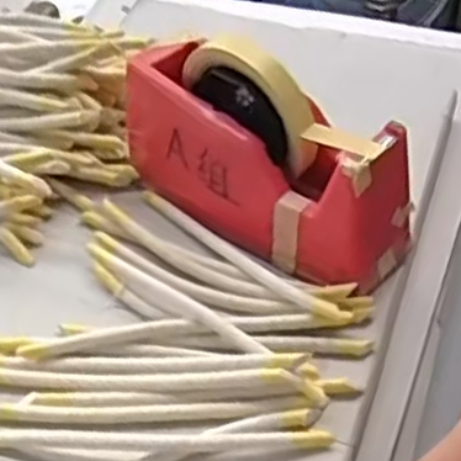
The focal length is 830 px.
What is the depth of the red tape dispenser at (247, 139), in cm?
54.0
